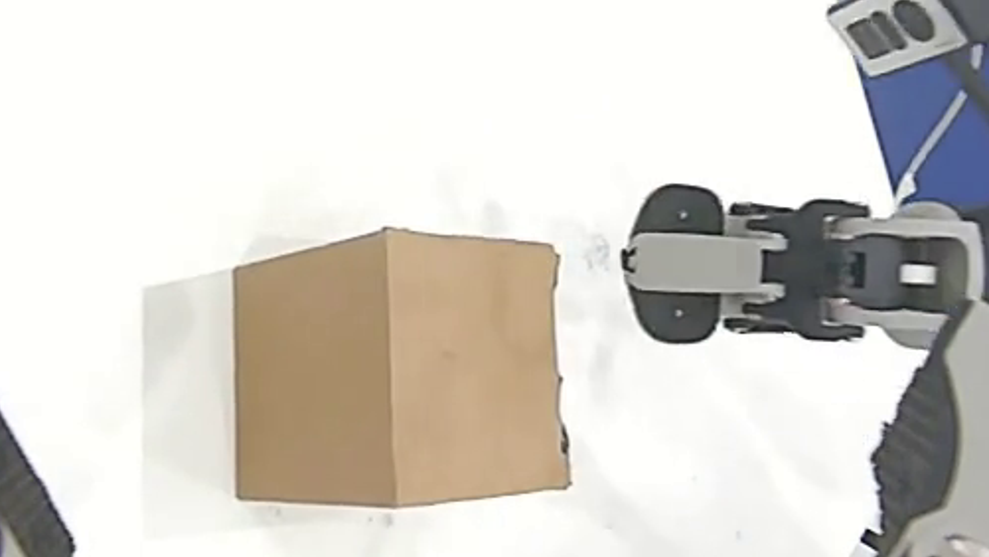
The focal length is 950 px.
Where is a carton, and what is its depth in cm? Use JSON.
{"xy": [395, 364], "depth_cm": 27.8}
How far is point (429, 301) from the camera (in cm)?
29.0
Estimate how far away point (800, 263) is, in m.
0.32
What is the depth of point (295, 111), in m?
0.36
